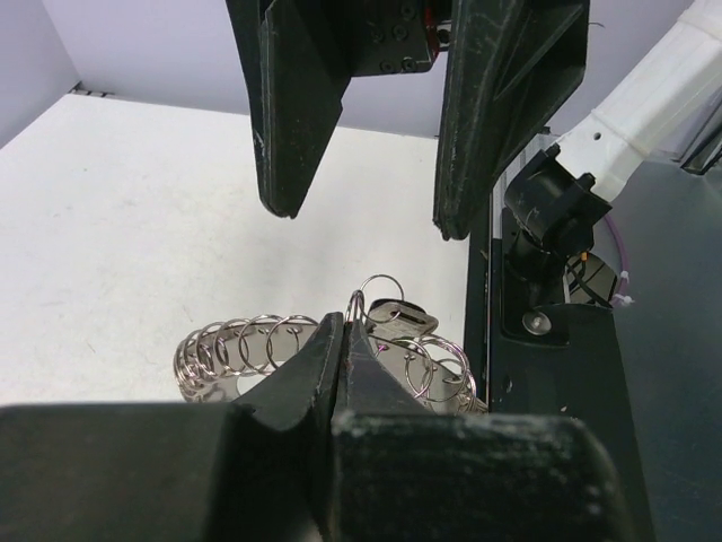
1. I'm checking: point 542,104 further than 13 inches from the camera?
Nope.
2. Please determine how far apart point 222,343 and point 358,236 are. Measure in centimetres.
My estimate is 39.6 centimetres.
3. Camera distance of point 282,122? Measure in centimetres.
Its depth is about 15.0 centimetres.
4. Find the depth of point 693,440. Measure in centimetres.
Its depth is about 40.5 centimetres.
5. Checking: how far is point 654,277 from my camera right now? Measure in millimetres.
Maybe 527 millimetres.
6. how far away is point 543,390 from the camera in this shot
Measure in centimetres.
Close to 43.3 centimetres.
